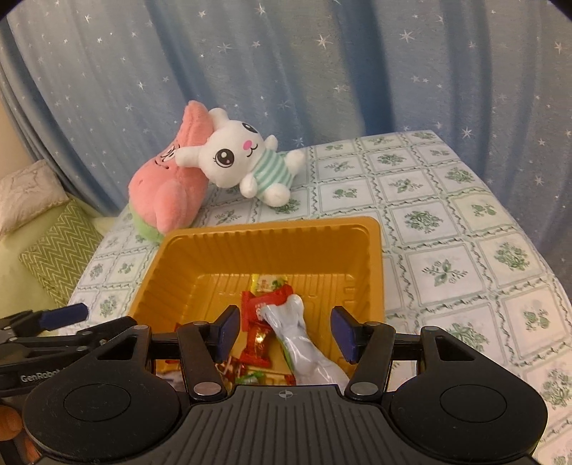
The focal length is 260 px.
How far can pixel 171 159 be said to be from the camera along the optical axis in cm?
39.4

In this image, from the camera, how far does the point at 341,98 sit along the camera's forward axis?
46.7cm

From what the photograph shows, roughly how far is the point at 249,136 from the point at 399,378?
0.374 m

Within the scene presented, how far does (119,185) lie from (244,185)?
0.966 meters

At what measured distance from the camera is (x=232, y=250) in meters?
0.322

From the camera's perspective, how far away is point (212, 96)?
598 mm

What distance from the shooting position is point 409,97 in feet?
1.597

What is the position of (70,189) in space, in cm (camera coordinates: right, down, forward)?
(-107.2, -29.2, 98.9)

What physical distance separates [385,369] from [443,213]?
0.331m

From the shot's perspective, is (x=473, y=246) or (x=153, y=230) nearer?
(x=473, y=246)

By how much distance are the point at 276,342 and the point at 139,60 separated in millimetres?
801

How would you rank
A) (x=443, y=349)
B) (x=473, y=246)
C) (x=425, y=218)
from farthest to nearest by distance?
1. (x=425, y=218)
2. (x=473, y=246)
3. (x=443, y=349)

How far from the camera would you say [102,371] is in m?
0.054

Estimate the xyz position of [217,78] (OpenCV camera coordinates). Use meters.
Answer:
(-0.167, -0.418, 0.551)

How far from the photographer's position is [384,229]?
0.336 meters

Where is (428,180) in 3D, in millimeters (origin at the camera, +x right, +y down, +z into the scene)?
(229, -107, 374)

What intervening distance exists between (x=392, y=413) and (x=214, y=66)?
2.312 ft

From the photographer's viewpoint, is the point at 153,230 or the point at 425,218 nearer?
the point at 425,218

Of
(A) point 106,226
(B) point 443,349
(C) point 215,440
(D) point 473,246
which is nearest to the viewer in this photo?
(C) point 215,440

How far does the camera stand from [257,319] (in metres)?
0.272

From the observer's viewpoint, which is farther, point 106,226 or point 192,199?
point 106,226

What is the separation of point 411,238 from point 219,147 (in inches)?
11.56

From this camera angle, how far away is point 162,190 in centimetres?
36.5
